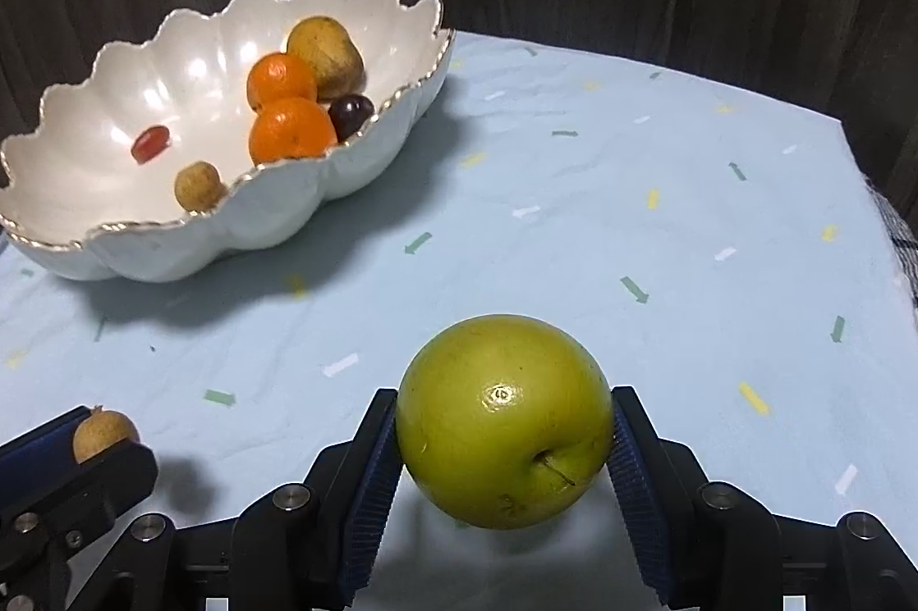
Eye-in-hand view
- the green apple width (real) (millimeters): 45
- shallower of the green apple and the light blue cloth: green apple
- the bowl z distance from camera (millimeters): 223
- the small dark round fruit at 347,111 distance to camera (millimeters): 255
